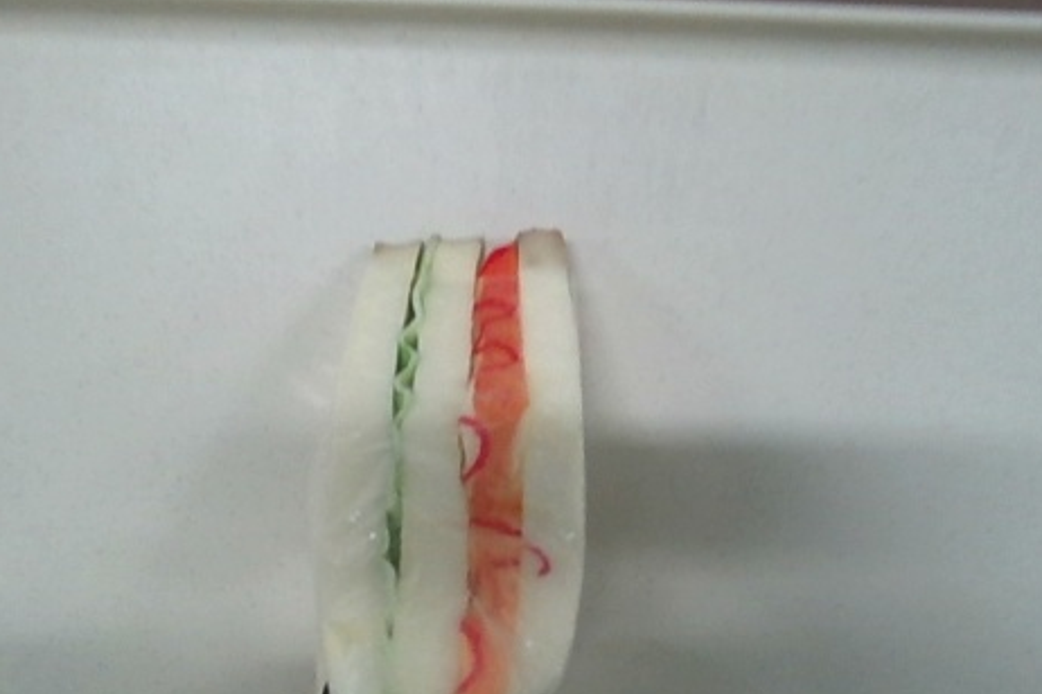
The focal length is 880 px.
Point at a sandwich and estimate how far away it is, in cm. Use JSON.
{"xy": [449, 568], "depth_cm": 15.6}
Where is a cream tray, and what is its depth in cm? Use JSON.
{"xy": [946, 366], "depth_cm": 22.0}
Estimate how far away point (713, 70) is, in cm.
20.6
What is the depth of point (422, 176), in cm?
21.0
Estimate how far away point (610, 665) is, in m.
0.236
